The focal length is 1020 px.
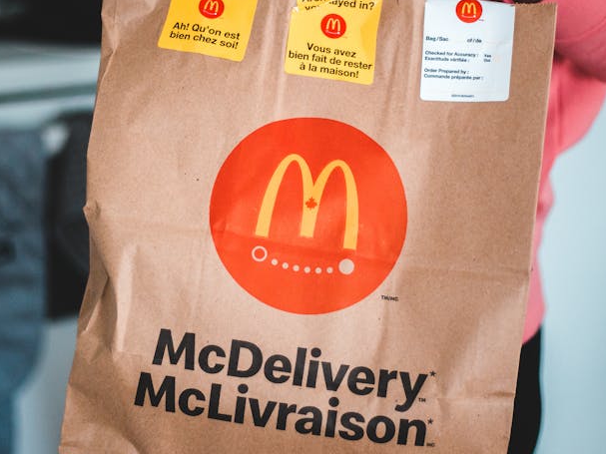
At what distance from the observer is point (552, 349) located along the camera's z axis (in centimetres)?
166

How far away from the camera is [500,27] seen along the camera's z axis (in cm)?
67

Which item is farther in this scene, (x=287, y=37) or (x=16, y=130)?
(x=16, y=130)

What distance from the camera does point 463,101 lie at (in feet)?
2.21

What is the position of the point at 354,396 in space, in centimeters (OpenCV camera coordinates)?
(3, 11, 70)

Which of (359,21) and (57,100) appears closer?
(359,21)

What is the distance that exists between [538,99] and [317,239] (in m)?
0.17

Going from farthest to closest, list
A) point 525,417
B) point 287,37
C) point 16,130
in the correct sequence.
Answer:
point 16,130
point 525,417
point 287,37

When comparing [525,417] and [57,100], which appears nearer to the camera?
[525,417]

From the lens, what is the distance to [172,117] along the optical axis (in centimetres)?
67

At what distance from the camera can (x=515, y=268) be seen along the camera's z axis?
69 cm

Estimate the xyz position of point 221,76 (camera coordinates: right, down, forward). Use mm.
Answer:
(-54, -99, 666)

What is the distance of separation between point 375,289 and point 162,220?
150 millimetres

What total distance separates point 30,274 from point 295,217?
1.97 ft

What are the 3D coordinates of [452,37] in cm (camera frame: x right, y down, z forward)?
(10, -12, 67)

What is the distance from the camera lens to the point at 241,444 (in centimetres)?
71

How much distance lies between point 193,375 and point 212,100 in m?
0.19

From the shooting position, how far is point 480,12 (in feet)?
2.19

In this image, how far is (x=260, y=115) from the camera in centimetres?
67

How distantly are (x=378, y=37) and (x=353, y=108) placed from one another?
0.05m

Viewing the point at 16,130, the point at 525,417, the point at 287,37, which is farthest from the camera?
the point at 16,130

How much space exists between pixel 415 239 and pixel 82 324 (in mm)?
235

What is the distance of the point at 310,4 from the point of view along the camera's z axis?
0.66 meters
